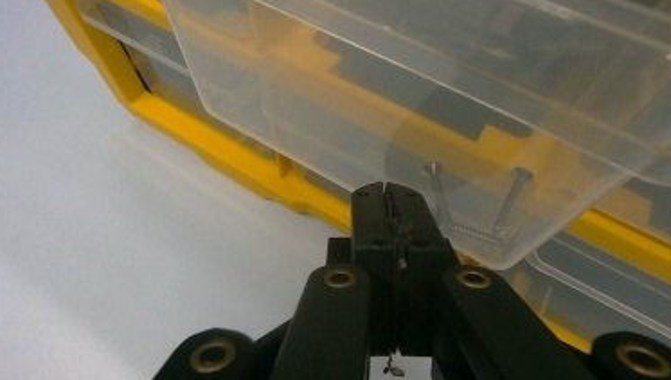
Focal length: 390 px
Operator: I want the depth gap: how far behind the spot at (477,180) is the spot at (143,107)? In millimeters, please. Answer in JSON.
Robot: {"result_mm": 148}
Operator: Does the camera see the spot at (421,135) at a greater distance than the spot at (304,265)? Answer in JSON.
Robot: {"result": false}
Operator: What depth does the camera see the spot at (117,58) at? In millimeters, please. Answer in JSON.
Robot: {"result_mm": 242}
Operator: Checking: how far is the spot at (252,161) from my camera right now? In millimeters, please. Answer in JSON.
Robot: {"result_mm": 246}
Operator: Tell me the distance from the viewpoint to the spot at (518,308). In millimeters, please. Answer in JSON.
Robot: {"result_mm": 63}
Operator: How much distance lies between the spot at (143,107) and the spot at (117,58), point to point? In millimeters, please. Answer in JSON.
Robot: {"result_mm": 35}
Operator: What is the true 3D distance from the spot at (477,180) to the spot at (421,135)? In millimeters, please. Answer in JSON.
Robot: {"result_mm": 23}
